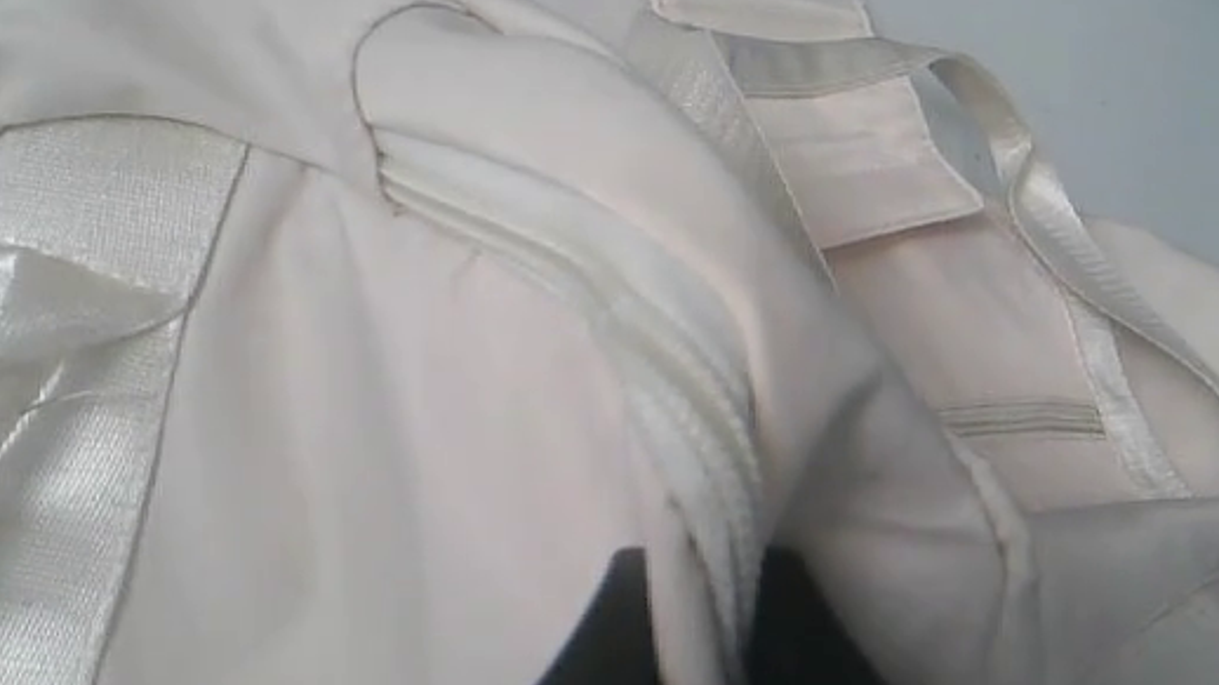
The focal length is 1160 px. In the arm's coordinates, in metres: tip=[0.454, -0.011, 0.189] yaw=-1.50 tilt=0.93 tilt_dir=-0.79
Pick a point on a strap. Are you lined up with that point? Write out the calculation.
Strap: at (67, 290)
Spot straight below the gripper: (211, 595)
Gap right in the picture ≈ -0.024 m
Gap up in the picture ≈ 0.052 m
Picture right, in the arm's axes = (cos(yaw), sin(yaw)) = (cos(-1.50), sin(-1.50)) = (0.071, -0.997)
Picture up, in the arm's axes = (-sin(yaw), cos(yaw)) = (0.997, 0.071)
Move = gap right * picture right + gap up * picture up = -0.024 * (0.071, -0.997) + 0.052 * (0.997, 0.071) = (0.050, 0.028) m
Goal = tip + move = (0.454, -0.011) + (0.050, 0.028) = (0.504, 0.017) m
Length of the move = sqrt(0.050^2 + 0.028^2) = 0.057 m
Lined up (within 0.02 m)? 0.057 >= 0.02, so no
